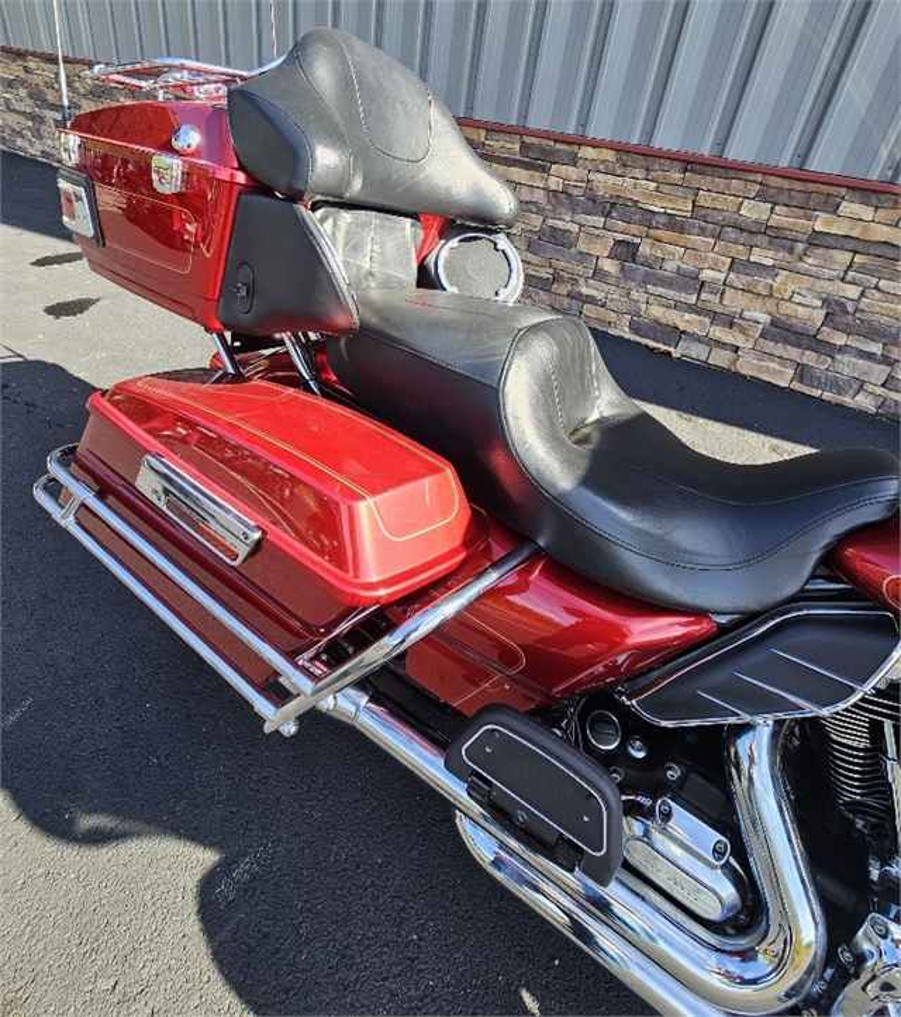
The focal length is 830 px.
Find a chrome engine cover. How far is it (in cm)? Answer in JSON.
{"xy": [684, 859], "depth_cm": 101.6}
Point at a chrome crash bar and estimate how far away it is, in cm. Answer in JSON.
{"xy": [232, 623], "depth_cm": 110.7}
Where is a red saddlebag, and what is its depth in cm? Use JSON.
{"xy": [272, 503], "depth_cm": 100.9}
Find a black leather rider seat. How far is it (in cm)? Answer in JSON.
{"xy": [597, 455], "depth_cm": 108.2}
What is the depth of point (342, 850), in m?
1.31
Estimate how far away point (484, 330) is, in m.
1.08
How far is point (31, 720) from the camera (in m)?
1.44
